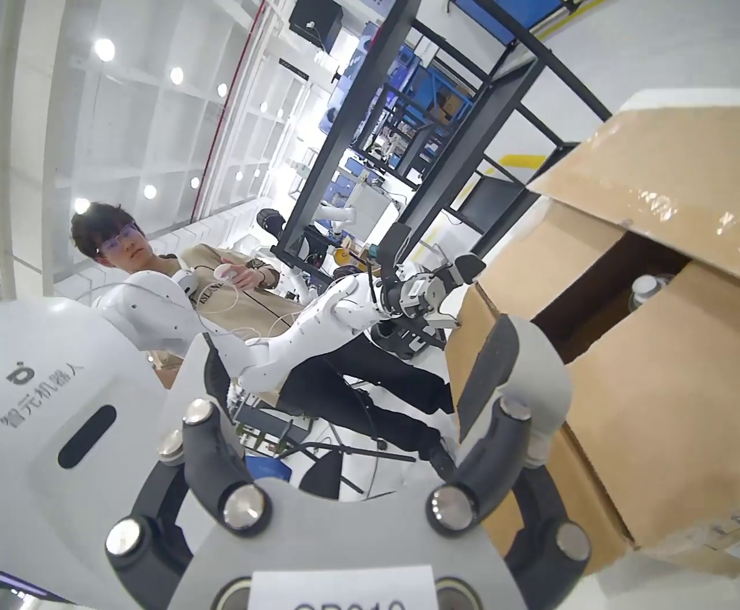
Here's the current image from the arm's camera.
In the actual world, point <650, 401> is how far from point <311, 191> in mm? My estimate is 754 millimeters.
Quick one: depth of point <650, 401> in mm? Approximately 146 millimeters.
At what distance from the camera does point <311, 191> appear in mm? 743 millimeters from the camera.
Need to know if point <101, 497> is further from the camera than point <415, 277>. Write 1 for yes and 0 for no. 0
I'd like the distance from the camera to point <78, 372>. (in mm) Looks like 264 millimeters.
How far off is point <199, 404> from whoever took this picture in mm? I'd estimate 78 millimeters.
